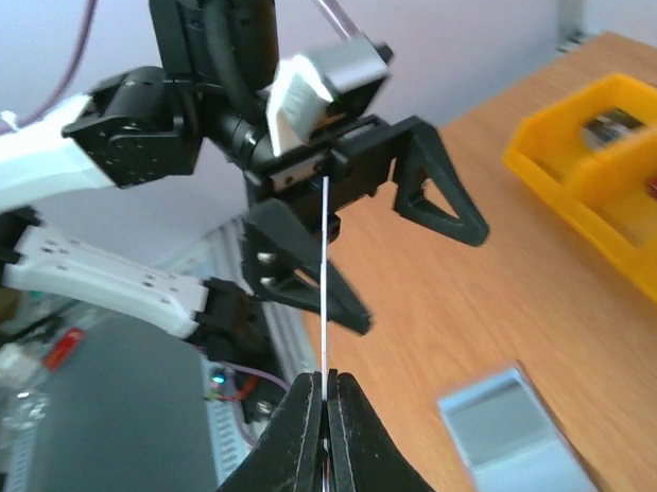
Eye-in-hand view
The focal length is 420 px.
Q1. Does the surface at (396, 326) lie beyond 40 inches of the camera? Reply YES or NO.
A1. NO

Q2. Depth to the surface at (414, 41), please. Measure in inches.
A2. About 28 inches

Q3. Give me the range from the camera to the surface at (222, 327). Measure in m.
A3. About 0.49 metres

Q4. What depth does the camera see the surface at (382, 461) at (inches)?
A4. About 2 inches

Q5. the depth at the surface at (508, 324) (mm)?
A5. About 497 millimetres

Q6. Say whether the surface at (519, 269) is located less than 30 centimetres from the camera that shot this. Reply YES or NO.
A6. NO

